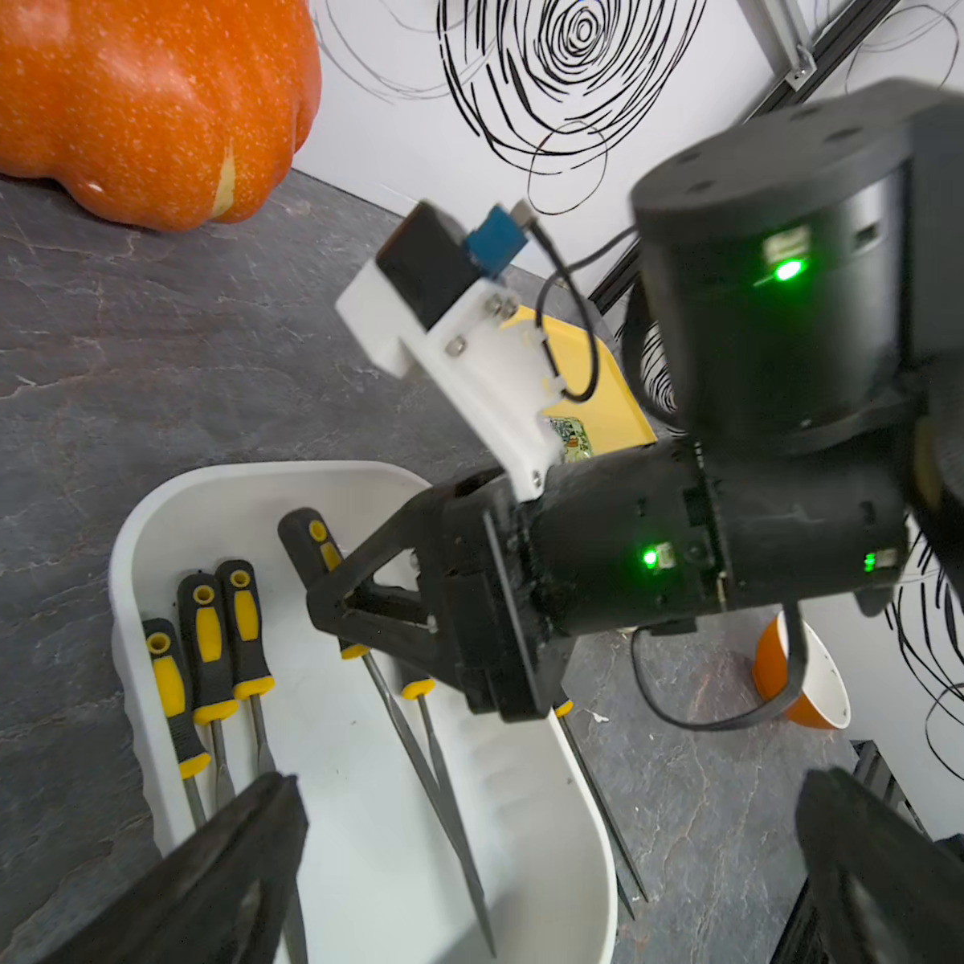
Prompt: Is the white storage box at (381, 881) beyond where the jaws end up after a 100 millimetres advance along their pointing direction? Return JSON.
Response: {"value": false}

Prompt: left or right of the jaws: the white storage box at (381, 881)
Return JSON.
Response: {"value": "left"}

